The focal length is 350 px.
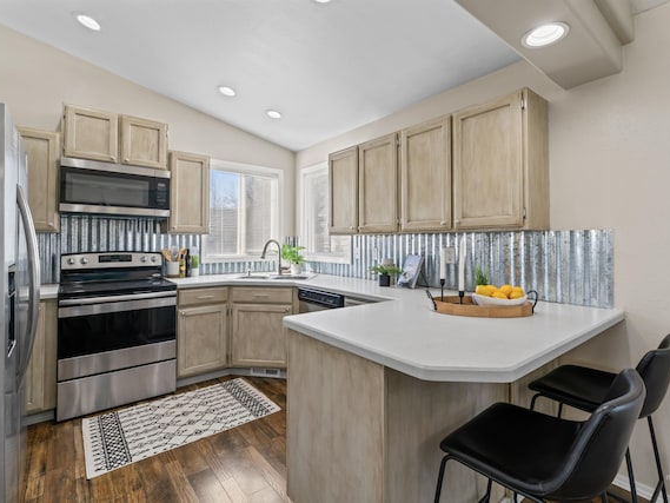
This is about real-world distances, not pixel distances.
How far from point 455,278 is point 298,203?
238 cm

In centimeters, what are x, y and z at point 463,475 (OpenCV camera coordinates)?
(56, 98, 151)

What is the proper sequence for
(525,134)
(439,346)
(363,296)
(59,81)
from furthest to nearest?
(59,81)
(363,296)
(525,134)
(439,346)

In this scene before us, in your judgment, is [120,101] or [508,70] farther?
[120,101]

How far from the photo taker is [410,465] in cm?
126

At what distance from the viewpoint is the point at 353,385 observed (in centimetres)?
129

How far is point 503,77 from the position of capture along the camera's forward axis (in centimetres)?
228

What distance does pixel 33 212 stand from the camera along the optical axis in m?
2.71

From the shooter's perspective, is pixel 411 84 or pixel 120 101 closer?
pixel 411 84

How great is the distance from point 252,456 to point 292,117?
116 inches

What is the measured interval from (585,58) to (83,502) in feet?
10.8

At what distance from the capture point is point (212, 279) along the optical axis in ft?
11.1

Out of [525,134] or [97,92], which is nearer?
[525,134]

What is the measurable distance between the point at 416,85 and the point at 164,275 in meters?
2.89

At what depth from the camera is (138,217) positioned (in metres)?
3.25

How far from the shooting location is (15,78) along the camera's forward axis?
9.51 ft

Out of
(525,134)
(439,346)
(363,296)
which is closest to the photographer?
(439,346)

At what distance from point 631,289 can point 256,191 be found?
11.9 ft

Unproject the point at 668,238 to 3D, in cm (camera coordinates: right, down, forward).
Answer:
(164, -6, 167)

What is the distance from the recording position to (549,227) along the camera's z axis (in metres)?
2.09

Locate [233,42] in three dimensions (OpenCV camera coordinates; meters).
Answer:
(-0.73, -1.50, 2.54)

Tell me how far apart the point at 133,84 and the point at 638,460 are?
4.70 meters

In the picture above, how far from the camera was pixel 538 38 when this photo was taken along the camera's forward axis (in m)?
1.53
